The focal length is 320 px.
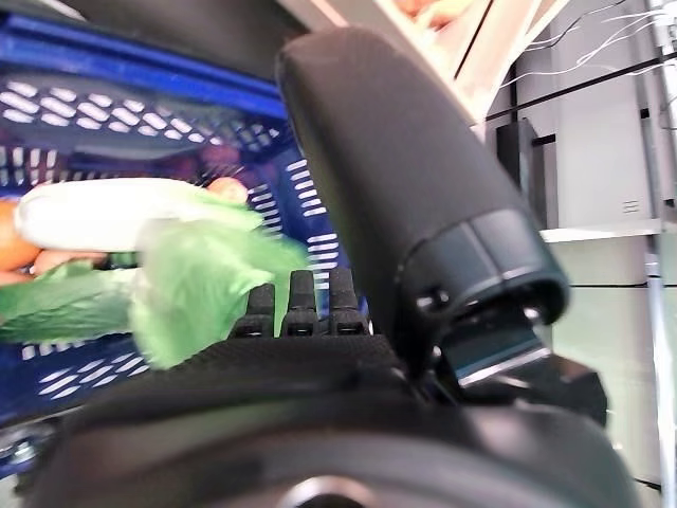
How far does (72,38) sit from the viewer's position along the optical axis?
0.204 metres

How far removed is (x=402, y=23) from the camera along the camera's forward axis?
0.233 meters

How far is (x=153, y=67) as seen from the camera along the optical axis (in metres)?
0.244

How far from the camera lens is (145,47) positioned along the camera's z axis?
234mm

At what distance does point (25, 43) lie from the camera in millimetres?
191

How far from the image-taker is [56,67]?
20.8 centimetres

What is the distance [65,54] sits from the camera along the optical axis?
0.678 ft

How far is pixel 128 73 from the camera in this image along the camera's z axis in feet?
0.770
